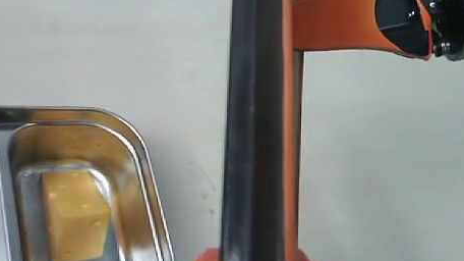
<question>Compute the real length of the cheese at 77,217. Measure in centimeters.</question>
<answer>roughly 6.8 centimetres</answer>
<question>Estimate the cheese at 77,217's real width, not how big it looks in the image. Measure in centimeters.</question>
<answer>roughly 4.3 centimetres</answer>
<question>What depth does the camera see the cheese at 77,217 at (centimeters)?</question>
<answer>roughly 32.3 centimetres</answer>
